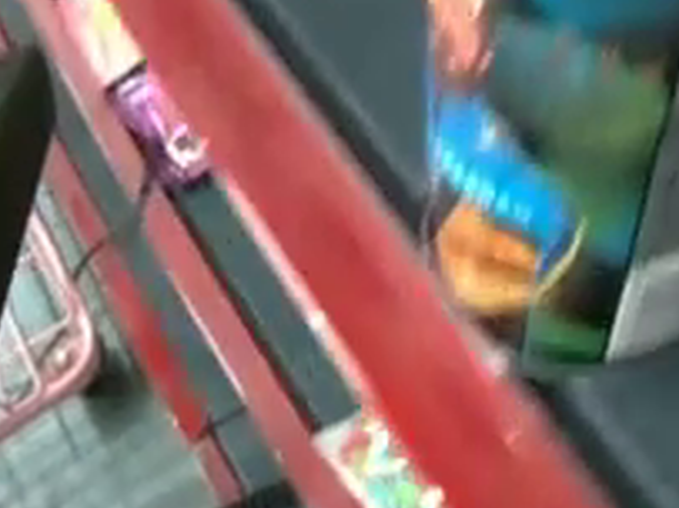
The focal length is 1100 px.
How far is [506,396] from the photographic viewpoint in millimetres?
226

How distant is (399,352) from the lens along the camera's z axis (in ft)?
0.81

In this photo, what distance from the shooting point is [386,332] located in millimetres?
251

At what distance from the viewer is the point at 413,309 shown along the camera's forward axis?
244 mm

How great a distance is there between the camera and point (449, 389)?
0.24 m

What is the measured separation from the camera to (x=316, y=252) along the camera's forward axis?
0.27 meters
